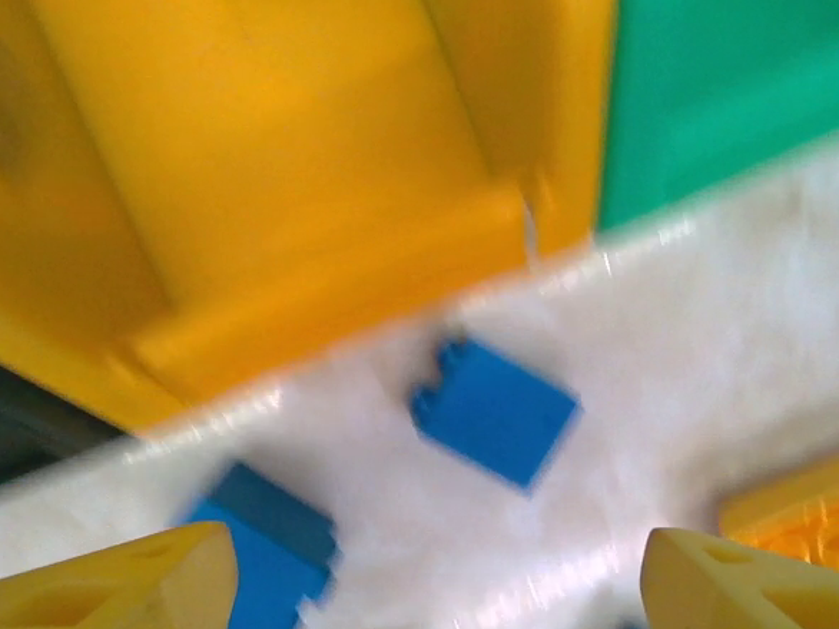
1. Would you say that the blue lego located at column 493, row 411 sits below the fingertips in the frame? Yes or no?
No.
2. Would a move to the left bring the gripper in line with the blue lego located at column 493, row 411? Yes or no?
No.
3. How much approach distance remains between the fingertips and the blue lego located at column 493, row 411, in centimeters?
6.6 cm.
